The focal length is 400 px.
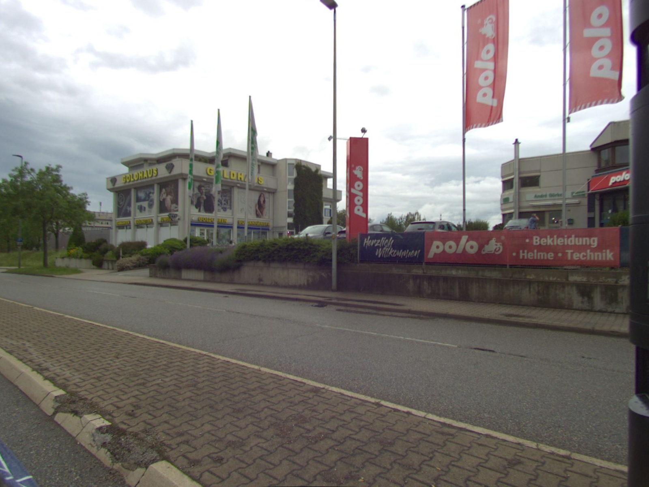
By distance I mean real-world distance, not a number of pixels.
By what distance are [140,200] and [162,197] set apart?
480 centimetres

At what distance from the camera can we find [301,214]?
164 ft

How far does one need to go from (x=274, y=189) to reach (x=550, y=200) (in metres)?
30.1

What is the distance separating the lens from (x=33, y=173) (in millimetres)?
32206

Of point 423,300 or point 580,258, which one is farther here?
point 423,300

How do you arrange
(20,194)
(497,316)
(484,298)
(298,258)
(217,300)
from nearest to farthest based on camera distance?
1. (497,316)
2. (484,298)
3. (217,300)
4. (298,258)
5. (20,194)

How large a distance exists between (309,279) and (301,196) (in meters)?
35.1

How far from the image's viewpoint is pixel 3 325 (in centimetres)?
709

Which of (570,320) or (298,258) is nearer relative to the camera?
(570,320)

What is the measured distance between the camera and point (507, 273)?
1139cm

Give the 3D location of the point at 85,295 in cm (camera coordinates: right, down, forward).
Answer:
(-837, 177, 1392)

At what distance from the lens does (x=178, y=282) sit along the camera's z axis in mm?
20301

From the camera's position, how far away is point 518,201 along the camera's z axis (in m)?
33.2

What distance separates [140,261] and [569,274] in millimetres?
28854

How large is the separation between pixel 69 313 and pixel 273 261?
864cm

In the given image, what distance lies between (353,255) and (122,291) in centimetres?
948

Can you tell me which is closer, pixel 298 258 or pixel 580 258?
pixel 580 258

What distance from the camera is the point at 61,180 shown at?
107ft

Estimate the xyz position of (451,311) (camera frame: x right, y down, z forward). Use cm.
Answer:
(322, 167, 1040)

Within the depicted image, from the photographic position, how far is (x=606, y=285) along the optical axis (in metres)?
9.95

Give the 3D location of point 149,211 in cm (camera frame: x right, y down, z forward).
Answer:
(-1992, -354, 4531)

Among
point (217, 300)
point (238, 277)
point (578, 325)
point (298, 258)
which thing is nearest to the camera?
point (578, 325)

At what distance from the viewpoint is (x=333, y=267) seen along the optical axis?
48.1 ft
